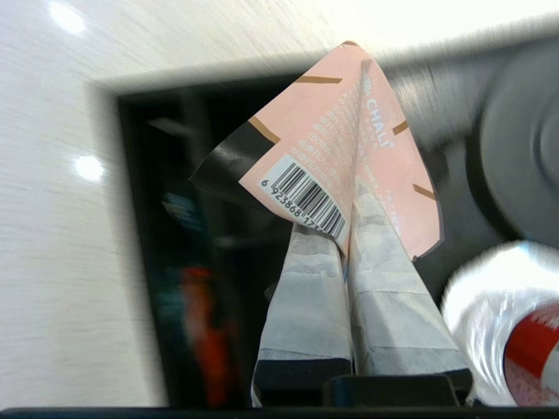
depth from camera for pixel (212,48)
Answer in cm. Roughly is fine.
28 centimeters

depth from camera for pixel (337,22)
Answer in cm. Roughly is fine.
27 centimeters

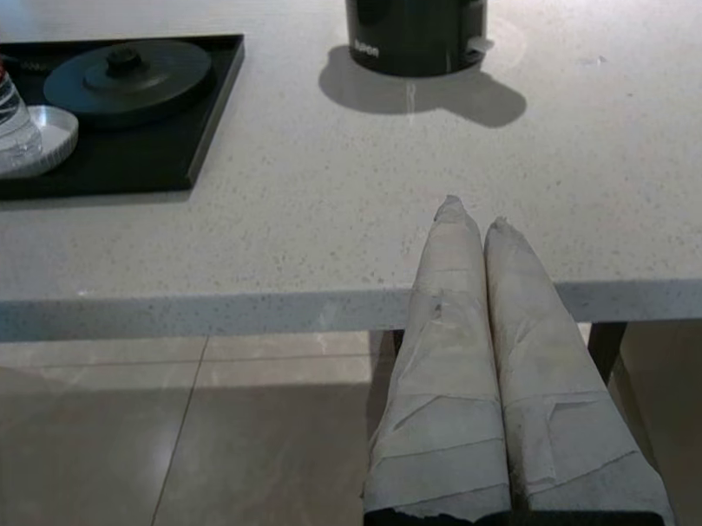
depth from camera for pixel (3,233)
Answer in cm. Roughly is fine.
40 centimeters

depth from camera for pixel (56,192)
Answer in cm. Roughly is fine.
42 centimeters

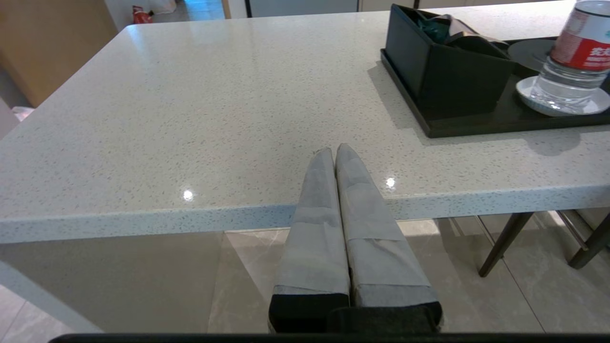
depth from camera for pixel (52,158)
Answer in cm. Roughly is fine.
37 centimeters

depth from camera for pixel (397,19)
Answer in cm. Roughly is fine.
47 centimeters

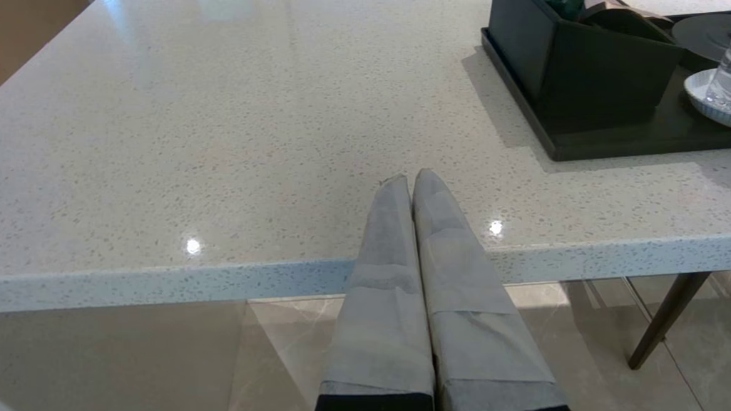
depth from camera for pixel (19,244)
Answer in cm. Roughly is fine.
33 centimeters

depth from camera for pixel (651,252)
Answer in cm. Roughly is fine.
30 centimeters

